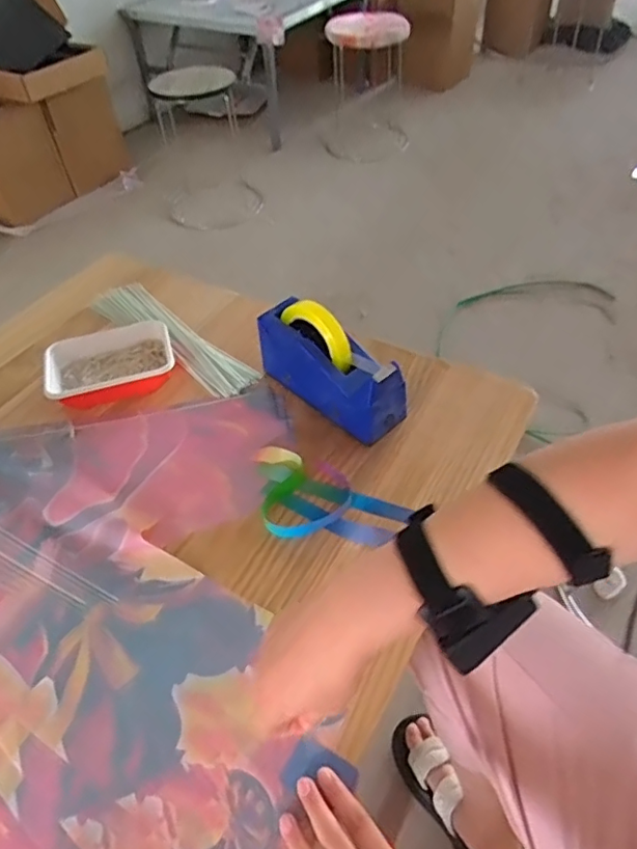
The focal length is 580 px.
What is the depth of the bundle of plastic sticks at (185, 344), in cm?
86.4
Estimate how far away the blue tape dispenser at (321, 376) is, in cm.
71.9
